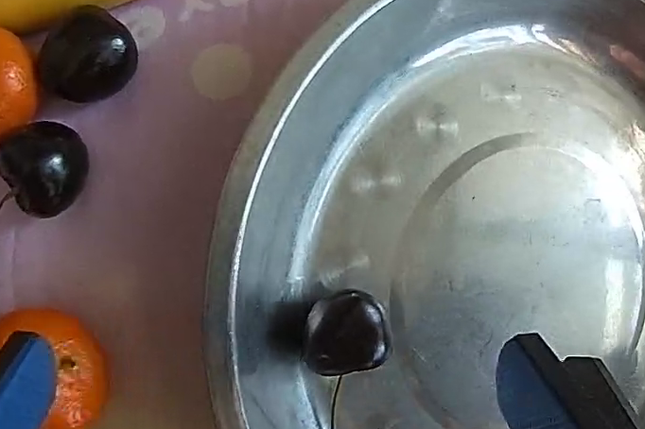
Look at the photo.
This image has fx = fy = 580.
the printed pink cloth located at (182, 115) distance to camera (cm)	17.7
the dark cherry located at (347, 333) grasp width (cm)	2.5
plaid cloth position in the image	not visible
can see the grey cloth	no
